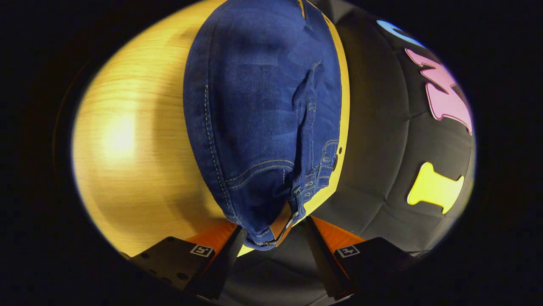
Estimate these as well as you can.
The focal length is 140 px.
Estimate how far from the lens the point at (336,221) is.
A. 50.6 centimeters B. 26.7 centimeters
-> A
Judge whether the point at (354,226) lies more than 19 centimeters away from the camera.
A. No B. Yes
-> B
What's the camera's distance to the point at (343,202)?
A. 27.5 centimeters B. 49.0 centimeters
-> B
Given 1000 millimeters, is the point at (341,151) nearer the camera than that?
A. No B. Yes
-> B
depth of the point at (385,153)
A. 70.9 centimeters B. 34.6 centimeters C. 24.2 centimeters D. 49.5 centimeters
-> B
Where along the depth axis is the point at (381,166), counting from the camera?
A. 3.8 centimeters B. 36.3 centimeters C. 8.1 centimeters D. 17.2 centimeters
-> B
